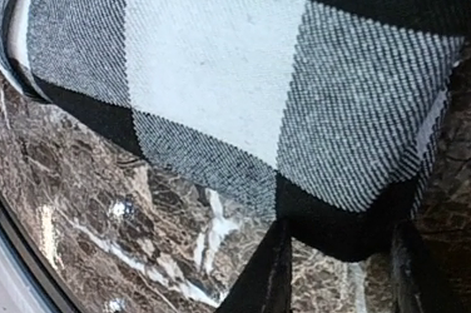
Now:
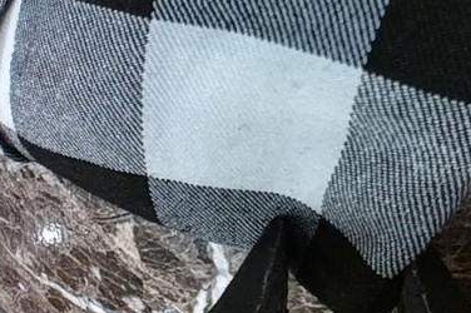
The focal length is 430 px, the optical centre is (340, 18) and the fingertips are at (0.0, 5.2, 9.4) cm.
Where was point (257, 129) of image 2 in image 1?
[217, 65]
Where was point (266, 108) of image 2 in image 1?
[224, 44]
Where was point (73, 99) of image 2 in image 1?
[71, 33]
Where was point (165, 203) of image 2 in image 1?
[147, 138]
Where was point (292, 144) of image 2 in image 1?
[246, 83]
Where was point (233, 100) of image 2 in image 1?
[198, 35]
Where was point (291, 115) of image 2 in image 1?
[245, 53]
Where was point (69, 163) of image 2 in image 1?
[71, 97]
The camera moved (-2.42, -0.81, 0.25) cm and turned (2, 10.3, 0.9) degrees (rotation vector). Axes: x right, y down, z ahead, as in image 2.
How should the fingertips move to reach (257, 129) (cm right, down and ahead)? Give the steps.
In image 1: (217, 65)
Lens distortion: small
Corrected for the turn = (217, 65) rotated by (-2, -10.3, -0.9) degrees = (128, 87)
Shift in x = 128 - 257 = -129 px
Pixels from centre = 128 - 340 = -212 px
Depth = (focal length * move right - pixels from centre * move ahead) / shift = (430 * (-2.42) - (-212) * 0.25) / (-129) = (-1040.6 - (-53)) / (-129) = -987.6 / (-129) = 7.7 cm
Right of the camera = (x - centre x) * depth / focal length = (257 - 340) * 7.7 / 430 = -1.5 cm
Down from the camera = (y - centre y) * depth / focal length = (129 - 18) * 7.7 / 430 = 2.0 cm
From the fingertips = (right, down, depth) - fingertips = (-1.5, 2.0, 7.7) - (0.0, 5.2, 9.4) = (-1.5, -3.2, -1.7) cm
Between the fingers? no
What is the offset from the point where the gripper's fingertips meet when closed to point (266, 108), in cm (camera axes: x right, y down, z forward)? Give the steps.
In image 1: (224, 44)
Lens distortion: small
Corrected for the turn = (224, 44) rotated by (-2, -10.3, -0.9) degrees = (136, 64)
Shift in x = 136 - 266 = -130 px
Pixels from centre = 136 - 340 = -204 px
Depth = (focal length * move right - pixels from centre * move ahead) / shift = (430 * (-2.42) - (-204) * 0.25) / (-130) = (-1040.6 - (-51)) / (-130) = -989.6 / (-130) = 7.6 cm
Right of the camera = (x - centre x) * depth / focal length = (266 - 340) * 7.6 / 430 = -1.3 cm
Down from the camera = (y - centre y) * depth / focal length = (108 - 18) * 7.6 / 430 = 1.6 cm
From the fingertips = (right, down, depth) - fingertips = (-1.3, 1.6, 7.6) - (0.0, 5.2, 9.4) = (-1.3, -3.6, -1.8) cm
Between the fingers? no
